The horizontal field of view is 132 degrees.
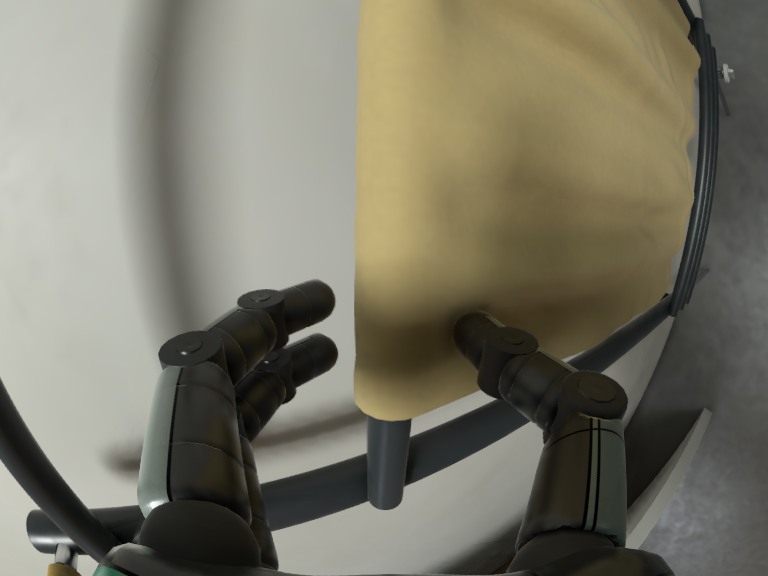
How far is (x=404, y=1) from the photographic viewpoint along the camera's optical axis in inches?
3.00

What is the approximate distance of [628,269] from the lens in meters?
0.192

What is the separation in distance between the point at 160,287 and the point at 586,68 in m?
0.263

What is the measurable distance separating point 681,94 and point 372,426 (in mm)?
409

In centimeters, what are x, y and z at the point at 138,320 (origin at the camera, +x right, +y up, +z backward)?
(-14.7, -1.9, -16.1)

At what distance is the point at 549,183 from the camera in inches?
4.97

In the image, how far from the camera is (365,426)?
27.8 centimetres

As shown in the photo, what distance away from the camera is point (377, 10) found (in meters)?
0.079

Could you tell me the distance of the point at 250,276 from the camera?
188mm

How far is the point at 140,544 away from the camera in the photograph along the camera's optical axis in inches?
1.07

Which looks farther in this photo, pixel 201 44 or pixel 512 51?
pixel 201 44

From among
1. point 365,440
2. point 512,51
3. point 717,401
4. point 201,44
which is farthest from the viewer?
point 717,401

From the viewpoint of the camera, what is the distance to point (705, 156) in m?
0.314

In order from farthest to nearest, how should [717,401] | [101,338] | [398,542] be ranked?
1. [717,401]
2. [398,542]
3. [101,338]

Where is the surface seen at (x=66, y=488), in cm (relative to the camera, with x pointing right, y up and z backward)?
(-14.9, -9.4, -8.4)

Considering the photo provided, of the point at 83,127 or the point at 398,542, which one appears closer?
the point at 83,127

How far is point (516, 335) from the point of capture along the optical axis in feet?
0.340

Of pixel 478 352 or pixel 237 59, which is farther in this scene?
pixel 237 59

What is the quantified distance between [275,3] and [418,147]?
0.144 metres

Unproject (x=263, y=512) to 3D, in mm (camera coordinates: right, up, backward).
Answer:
(-28, -51, -61)

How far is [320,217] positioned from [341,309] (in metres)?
0.065

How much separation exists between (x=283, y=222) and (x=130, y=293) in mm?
102

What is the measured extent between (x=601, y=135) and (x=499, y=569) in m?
1.597
